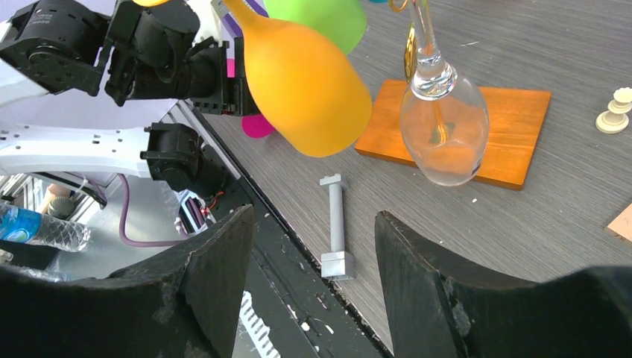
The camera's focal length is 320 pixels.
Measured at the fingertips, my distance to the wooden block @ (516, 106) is 0.344 meters.
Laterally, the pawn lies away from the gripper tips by 0.307 meters to the right.
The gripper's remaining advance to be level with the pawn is 0.176 meters.
